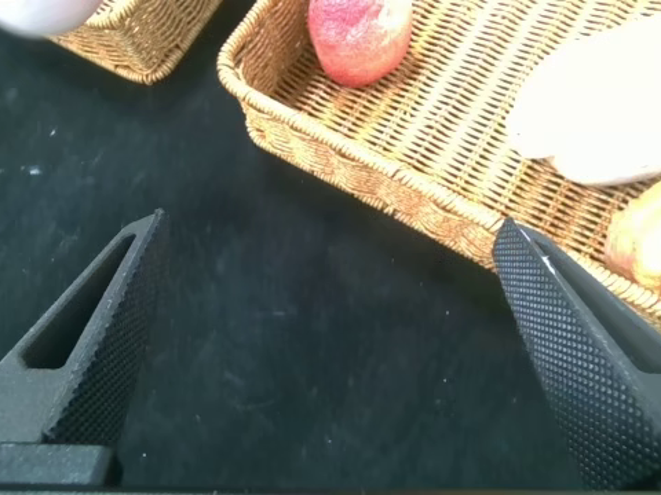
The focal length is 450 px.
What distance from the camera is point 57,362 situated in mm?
81

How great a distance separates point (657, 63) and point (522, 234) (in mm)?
176

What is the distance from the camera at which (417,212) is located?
27.1cm

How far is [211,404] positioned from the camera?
0.908ft

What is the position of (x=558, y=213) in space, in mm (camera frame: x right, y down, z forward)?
(140, -21, 285)

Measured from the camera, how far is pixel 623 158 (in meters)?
0.235

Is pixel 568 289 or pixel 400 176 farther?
pixel 400 176

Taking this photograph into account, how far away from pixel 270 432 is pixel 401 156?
197mm

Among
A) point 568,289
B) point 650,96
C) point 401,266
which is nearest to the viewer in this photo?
point 568,289

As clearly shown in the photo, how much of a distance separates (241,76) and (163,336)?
0.578 feet

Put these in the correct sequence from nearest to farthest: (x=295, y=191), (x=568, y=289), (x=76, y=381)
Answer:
(x=76, y=381), (x=568, y=289), (x=295, y=191)

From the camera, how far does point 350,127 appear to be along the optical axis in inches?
12.42

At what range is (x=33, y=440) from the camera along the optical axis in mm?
63

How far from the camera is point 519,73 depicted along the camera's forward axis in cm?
31.4

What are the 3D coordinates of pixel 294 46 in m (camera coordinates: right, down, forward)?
(-0.026, -0.145, 0.320)

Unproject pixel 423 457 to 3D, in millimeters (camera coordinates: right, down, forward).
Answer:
(53, 120, 257)

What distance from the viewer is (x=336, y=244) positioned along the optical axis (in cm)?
29.9

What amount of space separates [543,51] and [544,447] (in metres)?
0.256

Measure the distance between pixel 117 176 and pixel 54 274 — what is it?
3.38 inches

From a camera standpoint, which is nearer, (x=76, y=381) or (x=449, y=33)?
(x=76, y=381)

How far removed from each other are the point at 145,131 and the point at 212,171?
2.74 inches

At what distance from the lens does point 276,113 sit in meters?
0.253

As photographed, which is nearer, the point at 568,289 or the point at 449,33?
the point at 568,289
